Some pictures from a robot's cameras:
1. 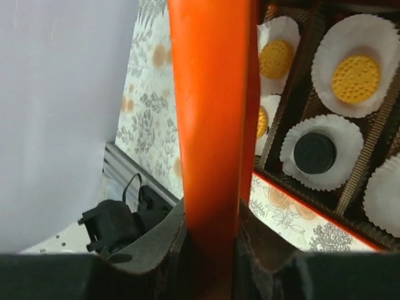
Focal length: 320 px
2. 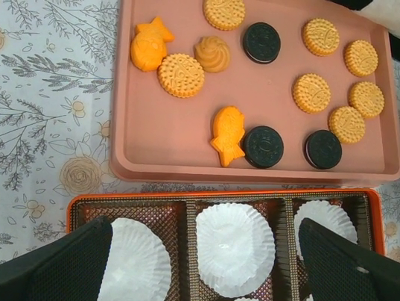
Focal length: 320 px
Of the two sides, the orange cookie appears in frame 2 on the right.
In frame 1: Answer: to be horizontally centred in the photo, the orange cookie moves left.
